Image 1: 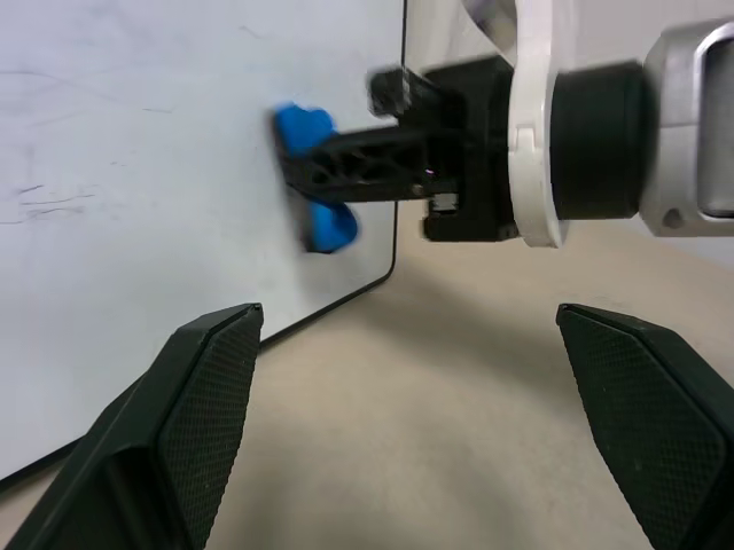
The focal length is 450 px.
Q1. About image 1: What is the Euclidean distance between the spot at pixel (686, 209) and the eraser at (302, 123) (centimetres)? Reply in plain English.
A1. Straight line: 12.9cm.

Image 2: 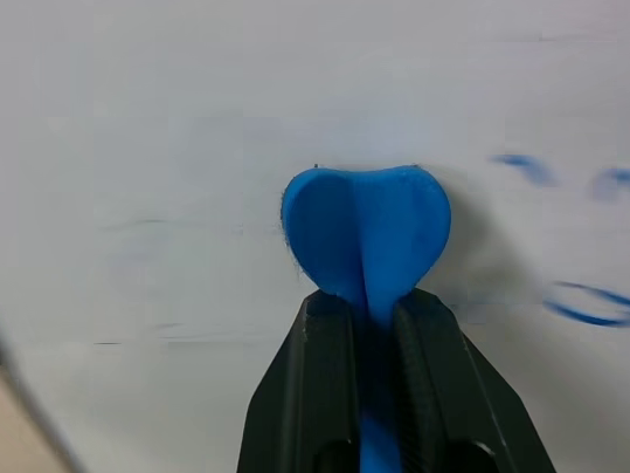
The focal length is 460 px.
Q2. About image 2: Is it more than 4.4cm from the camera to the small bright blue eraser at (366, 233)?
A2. yes

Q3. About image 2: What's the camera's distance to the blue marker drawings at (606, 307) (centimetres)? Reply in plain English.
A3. Around 10.3cm.

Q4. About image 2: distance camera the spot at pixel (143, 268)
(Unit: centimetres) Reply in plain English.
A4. Roughly 11.0cm from the viewpoint.

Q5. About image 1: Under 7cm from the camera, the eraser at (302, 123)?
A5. no

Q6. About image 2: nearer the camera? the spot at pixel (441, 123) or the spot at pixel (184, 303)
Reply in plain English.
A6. It looks like the spot at pixel (441, 123) is nearer.

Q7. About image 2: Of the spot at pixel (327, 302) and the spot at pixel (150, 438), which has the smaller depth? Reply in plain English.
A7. The spot at pixel (327, 302) is the nearer one.

